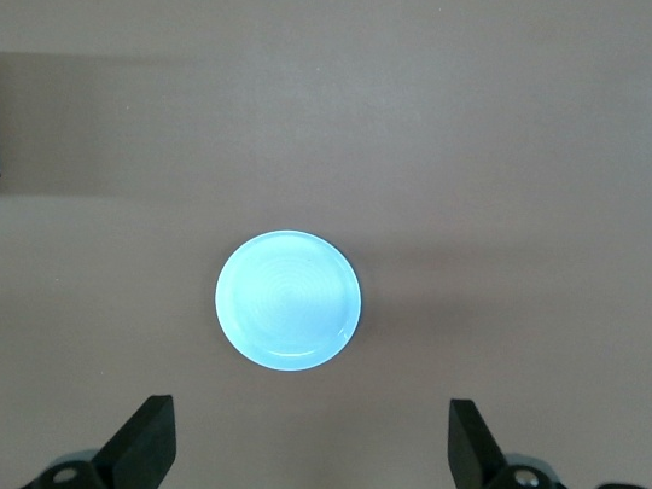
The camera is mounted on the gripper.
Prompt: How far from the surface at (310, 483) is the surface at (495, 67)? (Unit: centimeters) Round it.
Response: approximately 61 centimeters

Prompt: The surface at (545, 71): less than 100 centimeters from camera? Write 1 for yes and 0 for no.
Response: 1

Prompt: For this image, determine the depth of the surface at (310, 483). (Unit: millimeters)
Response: approximately 661 millimeters

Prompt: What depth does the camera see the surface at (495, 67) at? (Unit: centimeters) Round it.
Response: approximately 56 centimeters

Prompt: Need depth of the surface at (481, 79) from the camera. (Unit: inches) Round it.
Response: approximately 22 inches

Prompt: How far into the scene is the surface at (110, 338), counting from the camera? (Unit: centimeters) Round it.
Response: approximately 64 centimeters

